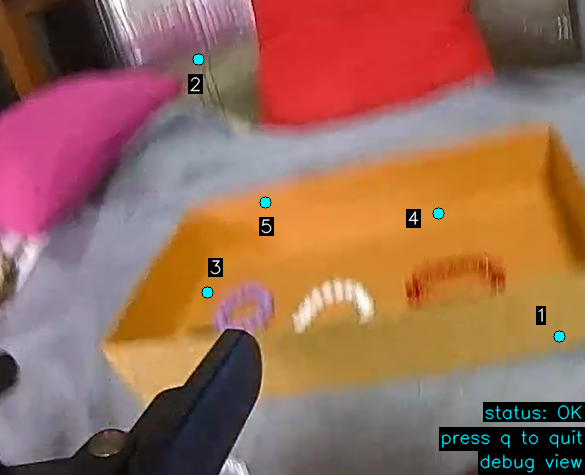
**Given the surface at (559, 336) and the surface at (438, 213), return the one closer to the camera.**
The surface at (559, 336)

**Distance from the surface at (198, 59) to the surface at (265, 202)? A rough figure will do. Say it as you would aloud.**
Seven hundred eighteen millimetres

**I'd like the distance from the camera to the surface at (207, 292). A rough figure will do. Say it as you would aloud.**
Five hundred six millimetres

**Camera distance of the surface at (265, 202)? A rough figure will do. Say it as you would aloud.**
Five hundred five millimetres

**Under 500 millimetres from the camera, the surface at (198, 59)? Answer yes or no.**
No

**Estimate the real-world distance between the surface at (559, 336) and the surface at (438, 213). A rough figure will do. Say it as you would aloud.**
Two hundred two millimetres

